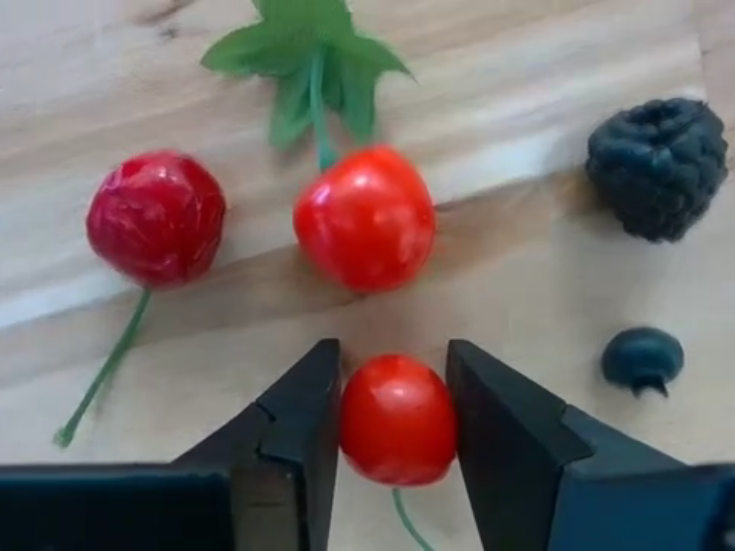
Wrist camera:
Prompt: How distant is the red cherry at (397, 420) from the blackberry at (654, 166)? (in cm) Tell me briefly.
Response: Close to 6 centimetres.

Prompt: How much distance separates the camera from the red cherry at (397, 420)? (in cm) Tell me briefly.
Response: That's 9 centimetres.

Prompt: Give the 3D distance separating the spot at pixel (604, 268) and the tiny dark berry at (642, 357). (in cm) Tell me briefly.
Response: Around 2 centimetres, point to point.

